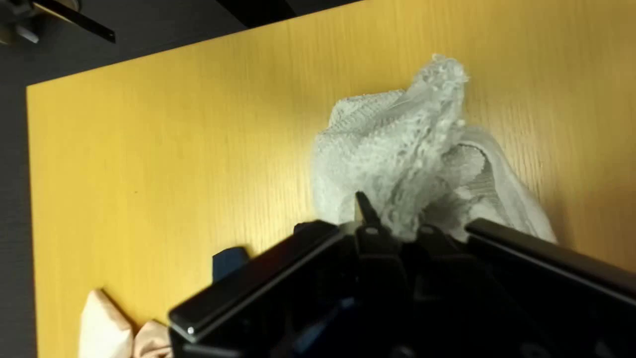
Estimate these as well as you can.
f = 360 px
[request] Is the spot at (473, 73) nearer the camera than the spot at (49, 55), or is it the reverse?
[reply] It looks like the spot at (473, 73) is nearer.
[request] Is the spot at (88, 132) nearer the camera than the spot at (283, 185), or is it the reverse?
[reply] It looks like the spot at (283, 185) is nearer.
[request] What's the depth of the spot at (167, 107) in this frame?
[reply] Approximately 44.6 cm.
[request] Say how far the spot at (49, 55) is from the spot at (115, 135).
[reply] Just about 147.2 cm.
